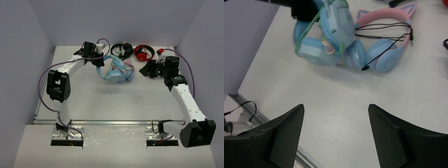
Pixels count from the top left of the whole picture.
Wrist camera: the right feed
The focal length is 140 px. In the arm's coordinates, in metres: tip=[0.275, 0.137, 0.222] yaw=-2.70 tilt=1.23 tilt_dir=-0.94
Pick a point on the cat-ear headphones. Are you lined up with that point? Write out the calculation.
Cat-ear headphones: at (383, 52)
Where the gripper would land if it went straight down: (381, 121)
Error right in the picture ≈ 0.038 m
Error up in the picture ≈ 0.146 m
Picture right, in the arm's axes = (cos(yaw), sin(yaw)) = (cos(-2.70), sin(-2.70)) = (-0.904, -0.427)
Picture up, in the arm's axes = (-sin(yaw), cos(yaw)) = (0.427, -0.904)
Move = error right × picture right + error up × picture up = 0.038 × (-0.904, -0.427) + 0.146 × (0.427, -0.904) = (0.028, -0.148) m
Goal = tip + move = (0.275, 0.137) + (0.028, -0.148) = (0.303, -0.011) m
Length of the move = √(0.028² + (-0.148)²) = 0.151 m
Lined up (within 0.02 m)? 0.151 ≥ 0.02, so no
